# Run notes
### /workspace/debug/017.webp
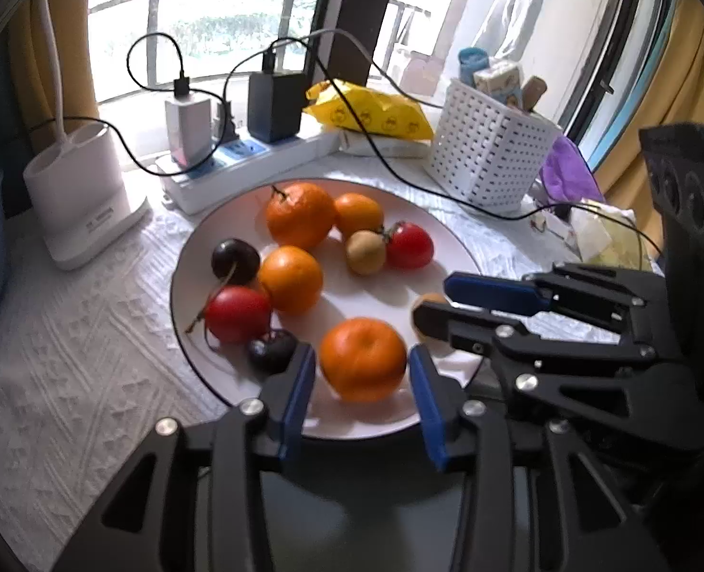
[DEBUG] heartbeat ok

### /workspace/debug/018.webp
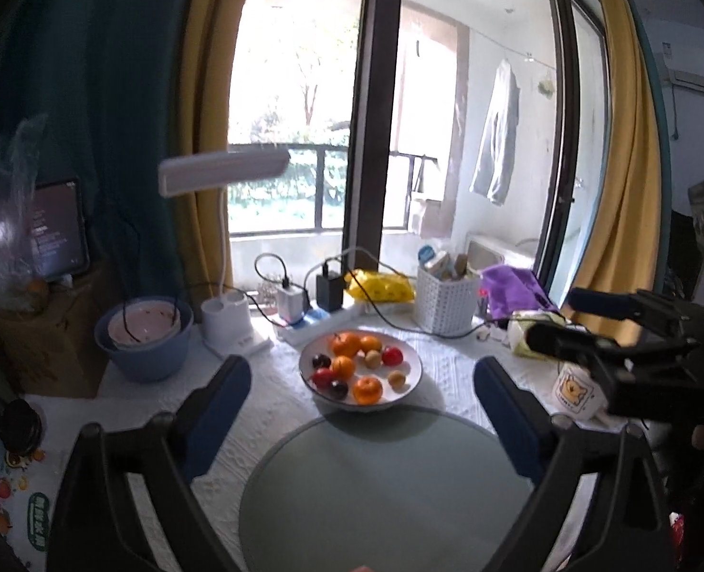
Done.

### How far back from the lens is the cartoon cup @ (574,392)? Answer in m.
0.304

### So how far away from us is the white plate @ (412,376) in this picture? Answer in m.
0.403

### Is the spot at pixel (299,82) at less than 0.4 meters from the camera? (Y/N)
N

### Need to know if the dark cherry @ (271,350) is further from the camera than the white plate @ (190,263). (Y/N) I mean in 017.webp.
N

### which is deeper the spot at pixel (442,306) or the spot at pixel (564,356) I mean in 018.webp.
spot at pixel (442,306)

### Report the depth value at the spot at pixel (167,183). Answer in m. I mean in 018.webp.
0.235

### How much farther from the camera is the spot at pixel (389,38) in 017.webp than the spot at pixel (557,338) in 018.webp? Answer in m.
1.300

